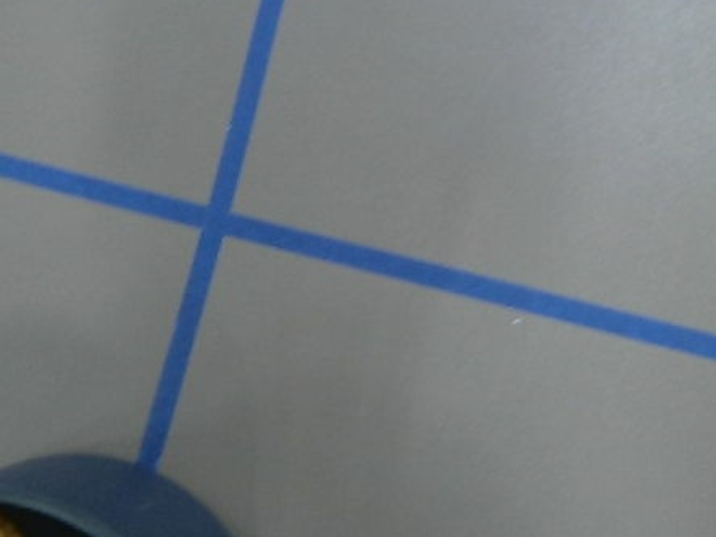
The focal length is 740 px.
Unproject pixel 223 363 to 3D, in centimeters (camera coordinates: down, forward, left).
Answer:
(4.0, 31.6, 5.7)

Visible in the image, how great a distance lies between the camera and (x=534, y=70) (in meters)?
0.31

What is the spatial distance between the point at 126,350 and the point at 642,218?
22.4 centimetres

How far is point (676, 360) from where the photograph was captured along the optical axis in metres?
0.30

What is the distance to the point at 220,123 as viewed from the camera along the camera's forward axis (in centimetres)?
32.1

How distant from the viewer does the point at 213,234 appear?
0.32m

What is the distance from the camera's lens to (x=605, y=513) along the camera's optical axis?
0.991ft

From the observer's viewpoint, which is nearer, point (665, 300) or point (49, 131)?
point (665, 300)

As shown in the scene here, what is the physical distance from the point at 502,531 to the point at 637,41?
211 mm

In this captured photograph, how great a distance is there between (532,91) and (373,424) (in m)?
0.15

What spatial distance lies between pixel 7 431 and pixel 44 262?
0.07 meters

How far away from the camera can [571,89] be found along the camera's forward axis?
311mm

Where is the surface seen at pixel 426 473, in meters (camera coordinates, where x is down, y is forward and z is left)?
(0.084, 0.308, -0.028)

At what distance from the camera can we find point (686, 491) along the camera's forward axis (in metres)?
0.30

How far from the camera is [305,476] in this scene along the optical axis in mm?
311

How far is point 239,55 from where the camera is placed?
322 mm

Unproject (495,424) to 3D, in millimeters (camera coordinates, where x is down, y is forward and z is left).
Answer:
(64, 307, -57)

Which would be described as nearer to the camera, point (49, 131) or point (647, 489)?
point (647, 489)

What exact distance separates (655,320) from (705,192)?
57 mm

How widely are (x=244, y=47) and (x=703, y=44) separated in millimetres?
194
